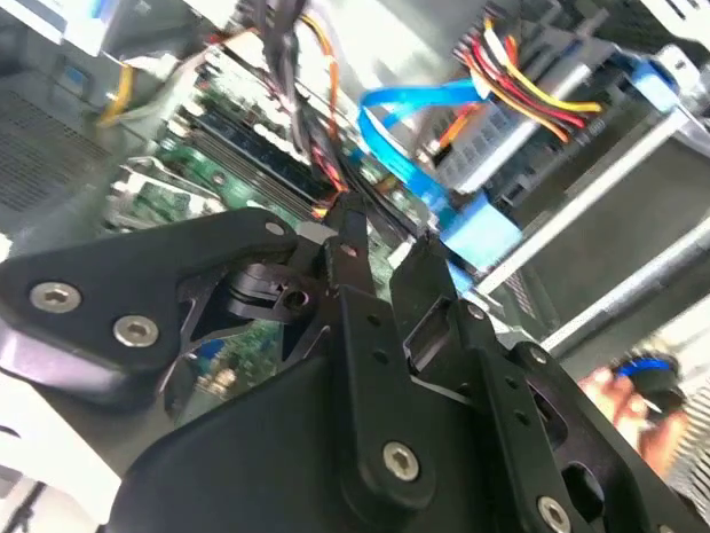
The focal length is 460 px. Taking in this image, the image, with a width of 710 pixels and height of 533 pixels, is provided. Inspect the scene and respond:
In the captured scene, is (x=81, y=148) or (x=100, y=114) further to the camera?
(x=100, y=114)

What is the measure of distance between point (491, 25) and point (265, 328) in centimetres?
31.7

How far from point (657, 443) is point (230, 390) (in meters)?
0.409

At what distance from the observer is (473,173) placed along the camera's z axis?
0.646 ft

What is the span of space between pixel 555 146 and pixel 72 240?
30.8 centimetres

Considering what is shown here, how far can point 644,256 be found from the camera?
221 millimetres

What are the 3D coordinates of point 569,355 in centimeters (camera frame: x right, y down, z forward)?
(10.0, 4.2, 21.1)

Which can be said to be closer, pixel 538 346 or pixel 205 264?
pixel 205 264

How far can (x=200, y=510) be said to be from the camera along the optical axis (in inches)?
2.07

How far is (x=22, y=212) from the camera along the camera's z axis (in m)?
0.228

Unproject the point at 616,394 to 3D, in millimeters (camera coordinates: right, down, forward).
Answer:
(231, 113, 398)

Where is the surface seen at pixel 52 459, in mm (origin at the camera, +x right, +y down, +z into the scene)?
(-42, 27, 62)

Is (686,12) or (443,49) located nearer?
(686,12)

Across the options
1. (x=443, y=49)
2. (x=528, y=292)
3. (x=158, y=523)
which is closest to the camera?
(x=158, y=523)

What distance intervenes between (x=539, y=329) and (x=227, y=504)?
21.9 cm

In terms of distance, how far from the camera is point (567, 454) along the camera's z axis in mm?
97

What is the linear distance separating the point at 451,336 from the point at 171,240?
2.66 inches

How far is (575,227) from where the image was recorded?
0.923 feet

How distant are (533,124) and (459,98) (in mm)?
49

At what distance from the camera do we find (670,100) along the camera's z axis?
6.24 inches

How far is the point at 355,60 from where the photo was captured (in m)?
0.307

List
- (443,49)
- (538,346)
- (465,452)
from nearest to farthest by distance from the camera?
(465,452), (538,346), (443,49)

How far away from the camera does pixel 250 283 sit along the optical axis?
0.345 feet
